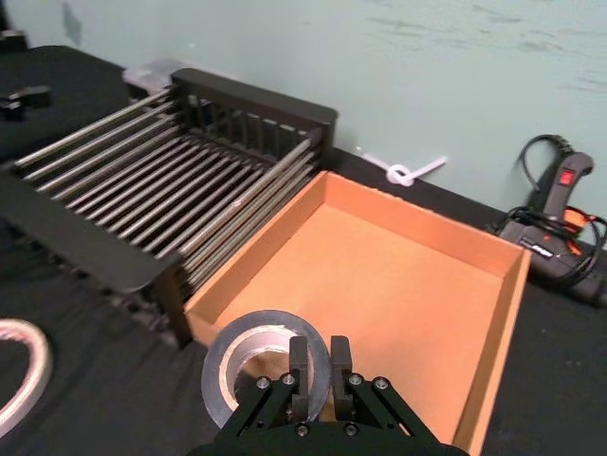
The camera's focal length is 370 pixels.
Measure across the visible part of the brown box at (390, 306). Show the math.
True size: about 20.2 cm
Opposite edges: (243, 246), (506, 355)
Apparent size = sqrt((506 - 243)^2 + (355 - 246)^2) = 285 px
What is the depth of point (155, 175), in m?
0.41
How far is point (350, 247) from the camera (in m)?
0.36
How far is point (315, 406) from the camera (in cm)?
16.8
